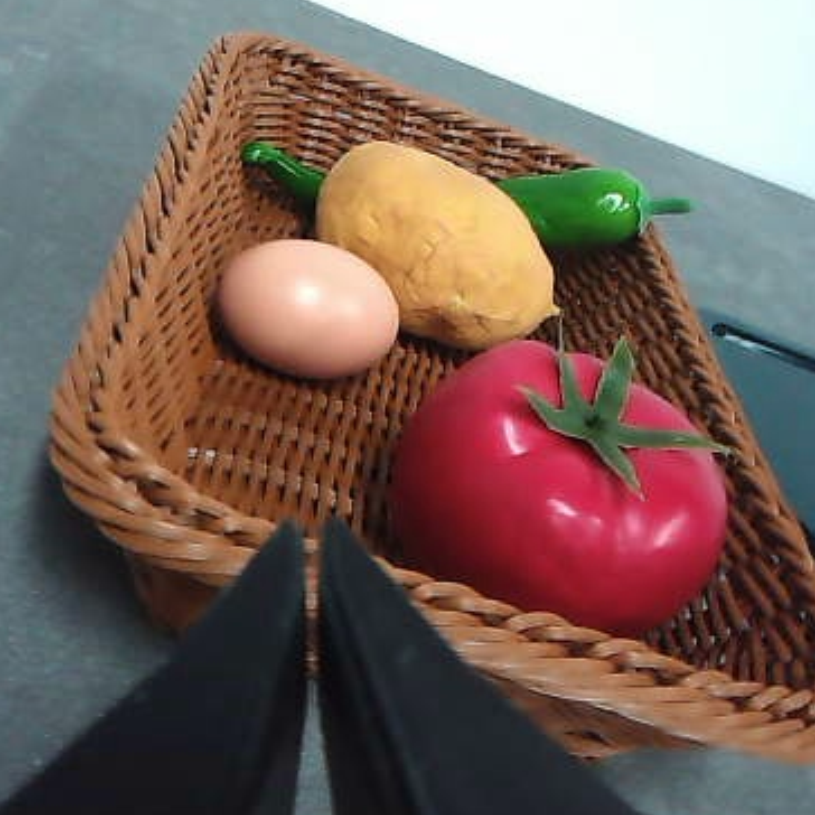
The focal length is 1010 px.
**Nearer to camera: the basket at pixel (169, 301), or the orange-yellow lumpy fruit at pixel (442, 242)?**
The basket

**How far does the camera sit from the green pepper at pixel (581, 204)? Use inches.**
15.8in

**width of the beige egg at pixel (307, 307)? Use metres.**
0.058m

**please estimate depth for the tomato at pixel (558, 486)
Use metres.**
0.236m

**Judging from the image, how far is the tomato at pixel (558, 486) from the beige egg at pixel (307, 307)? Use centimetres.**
10.3cm

